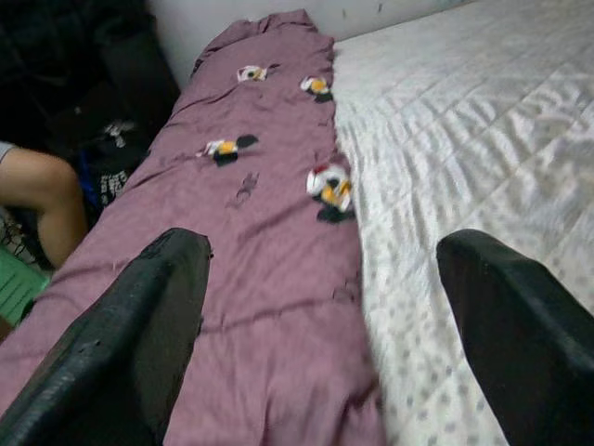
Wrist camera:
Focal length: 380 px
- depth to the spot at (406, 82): 33.9 in.
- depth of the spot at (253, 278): 17.4 in.
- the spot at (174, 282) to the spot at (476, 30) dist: 46.3 in.
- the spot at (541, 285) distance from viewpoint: 2.7 in.
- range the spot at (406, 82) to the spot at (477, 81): 6.3 in.
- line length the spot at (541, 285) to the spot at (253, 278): 15.3 in.
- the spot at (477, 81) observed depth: 29.8 in.
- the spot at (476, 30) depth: 39.5 in.
